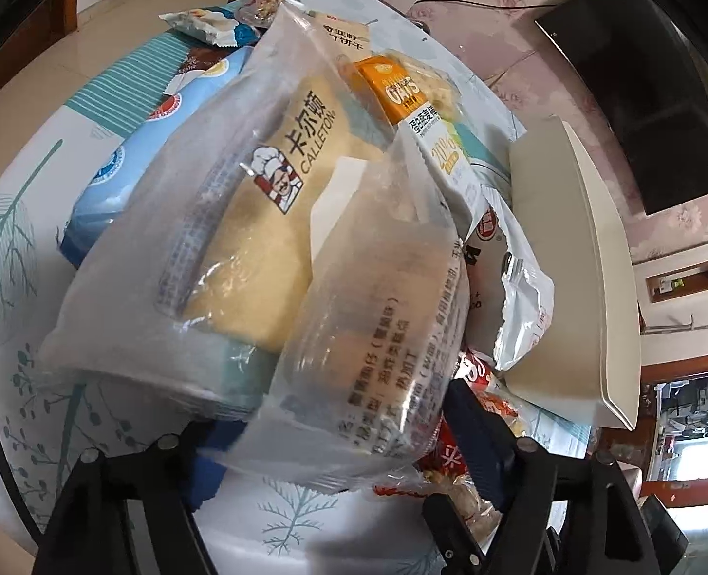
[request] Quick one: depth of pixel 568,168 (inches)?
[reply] 8.3
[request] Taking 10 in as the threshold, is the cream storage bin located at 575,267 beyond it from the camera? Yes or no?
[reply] no
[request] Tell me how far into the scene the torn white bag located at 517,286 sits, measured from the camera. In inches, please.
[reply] 5.4
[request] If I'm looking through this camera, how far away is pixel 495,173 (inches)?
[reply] 11.2
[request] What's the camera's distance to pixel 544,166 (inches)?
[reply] 9.6
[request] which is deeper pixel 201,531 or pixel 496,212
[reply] pixel 496,212
